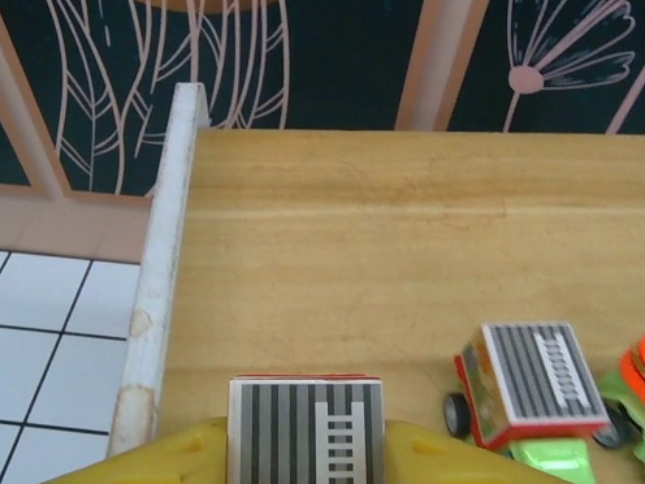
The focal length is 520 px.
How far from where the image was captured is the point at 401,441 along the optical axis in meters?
0.080

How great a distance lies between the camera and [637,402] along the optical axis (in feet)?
0.495

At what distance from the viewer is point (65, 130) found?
0.455 metres

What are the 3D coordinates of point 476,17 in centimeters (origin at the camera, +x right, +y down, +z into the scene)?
(10.6, -15.5, 36.5)

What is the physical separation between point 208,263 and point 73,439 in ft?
1.223

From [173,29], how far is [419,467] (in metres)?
0.381

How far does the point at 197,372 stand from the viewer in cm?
16.5

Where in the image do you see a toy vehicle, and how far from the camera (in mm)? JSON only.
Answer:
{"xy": [307, 476], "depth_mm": 78}

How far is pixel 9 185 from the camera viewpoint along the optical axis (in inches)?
20.04

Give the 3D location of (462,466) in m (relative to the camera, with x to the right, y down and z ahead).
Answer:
(0.020, 0.032, 0.073)

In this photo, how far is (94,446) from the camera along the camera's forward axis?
459mm

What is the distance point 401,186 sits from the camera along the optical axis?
23.0 centimetres

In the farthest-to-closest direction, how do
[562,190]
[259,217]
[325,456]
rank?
[562,190]
[259,217]
[325,456]

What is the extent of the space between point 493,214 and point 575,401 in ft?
0.354

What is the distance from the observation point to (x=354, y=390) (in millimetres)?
84

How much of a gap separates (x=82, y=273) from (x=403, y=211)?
0.480m

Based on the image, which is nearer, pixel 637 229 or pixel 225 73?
pixel 637 229

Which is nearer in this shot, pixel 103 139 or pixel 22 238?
pixel 103 139
